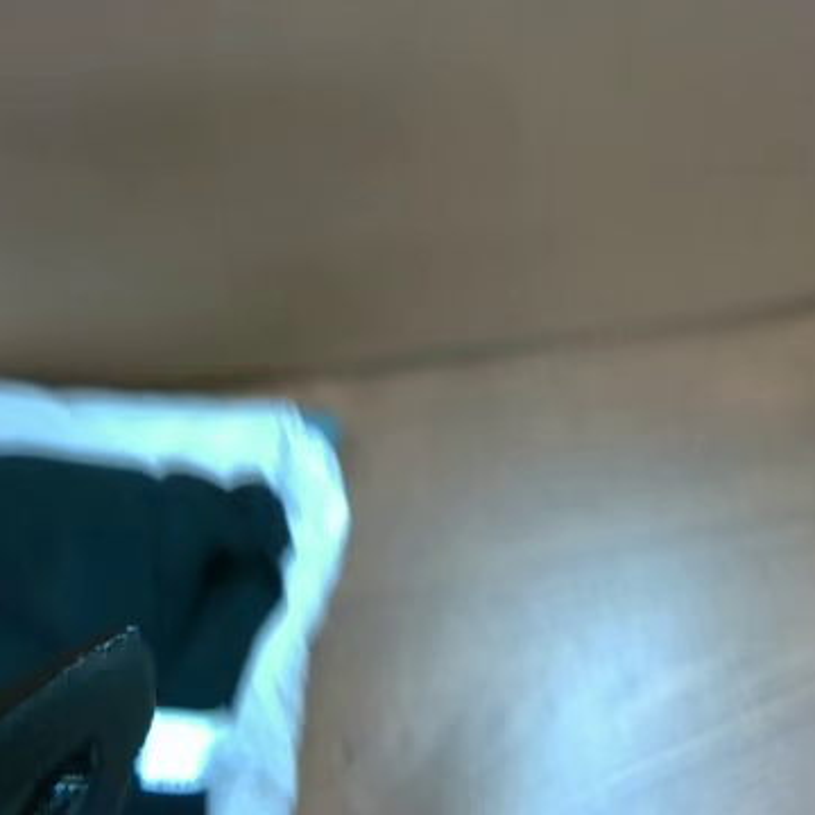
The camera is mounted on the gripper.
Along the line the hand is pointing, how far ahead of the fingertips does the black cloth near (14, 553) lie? around 19.5 cm
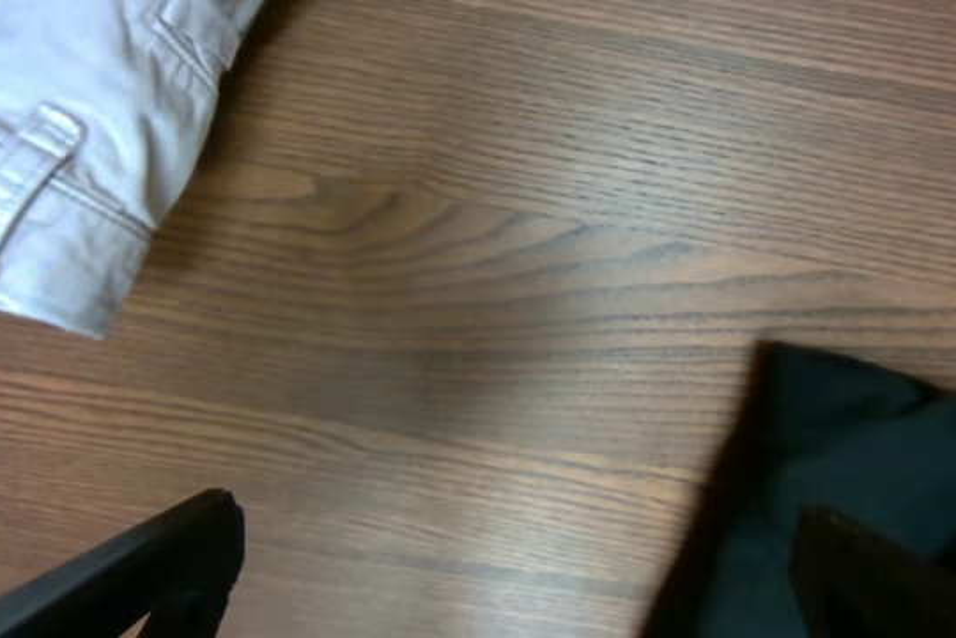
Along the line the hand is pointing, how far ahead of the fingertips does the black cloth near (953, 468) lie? around 14.4 cm
